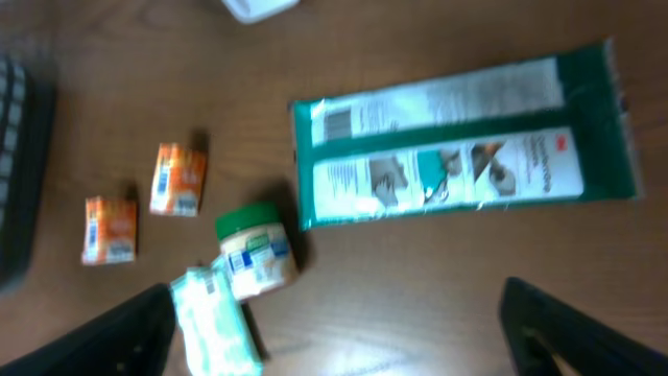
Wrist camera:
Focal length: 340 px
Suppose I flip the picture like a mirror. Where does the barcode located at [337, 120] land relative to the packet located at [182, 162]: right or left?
left

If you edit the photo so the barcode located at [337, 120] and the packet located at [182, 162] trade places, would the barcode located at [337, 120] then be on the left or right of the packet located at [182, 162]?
left

